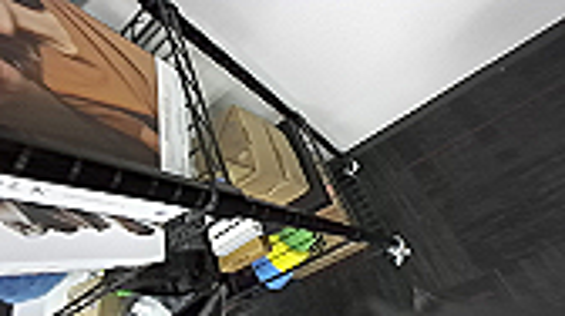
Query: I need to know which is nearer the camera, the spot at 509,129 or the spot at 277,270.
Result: The spot at 277,270.
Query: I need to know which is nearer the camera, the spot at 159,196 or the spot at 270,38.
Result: The spot at 159,196.
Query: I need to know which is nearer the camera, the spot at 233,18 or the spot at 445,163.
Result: The spot at 233,18.
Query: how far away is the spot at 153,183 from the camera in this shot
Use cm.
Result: Roughly 18.7 cm.
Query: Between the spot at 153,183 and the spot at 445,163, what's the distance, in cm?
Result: Roughly 116.3 cm.
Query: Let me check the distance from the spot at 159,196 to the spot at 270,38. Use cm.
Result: Roughly 52.1 cm.
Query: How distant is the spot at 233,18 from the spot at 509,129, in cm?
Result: Roughly 102.4 cm.
